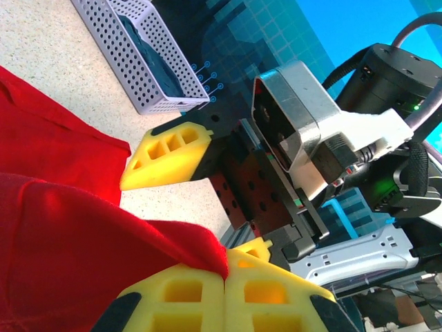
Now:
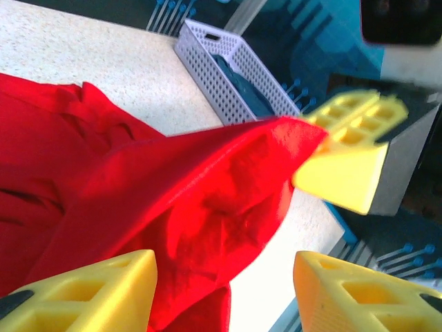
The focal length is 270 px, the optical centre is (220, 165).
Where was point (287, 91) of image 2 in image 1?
[197, 72]
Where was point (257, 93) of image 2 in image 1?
[166, 68]
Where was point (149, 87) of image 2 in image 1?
[35, 39]
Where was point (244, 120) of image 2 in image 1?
[152, 96]
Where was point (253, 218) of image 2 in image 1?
moved
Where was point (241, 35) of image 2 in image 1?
[152, 1]
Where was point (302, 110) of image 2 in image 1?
[209, 93]
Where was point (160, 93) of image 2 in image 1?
[51, 49]
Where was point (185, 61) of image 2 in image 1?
[84, 15]
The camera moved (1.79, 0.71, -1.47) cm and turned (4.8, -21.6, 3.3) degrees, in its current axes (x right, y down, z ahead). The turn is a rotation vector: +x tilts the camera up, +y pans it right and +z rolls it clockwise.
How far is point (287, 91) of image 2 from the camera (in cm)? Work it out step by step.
Match in image 1: (197, 72)
Lens distortion: small
With the camera's turn undone = (197, 72) rotated by (-4.8, 21.6, -3.3) degrees = (296, 93)
Disparity in x = 296 - 287 = 9 px, too small to triangulate
Depth: about 79.3 cm
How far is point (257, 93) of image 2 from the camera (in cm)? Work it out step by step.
Match in image 1: (166, 68)
Lens distortion: small
With the camera's turn undone = (166, 68) rotated by (-4.8, 21.6, -3.3) degrees = (264, 94)
Disparity in x = 264 - 257 = 7 px, too small to triangulate
Depth: about 81.6 cm
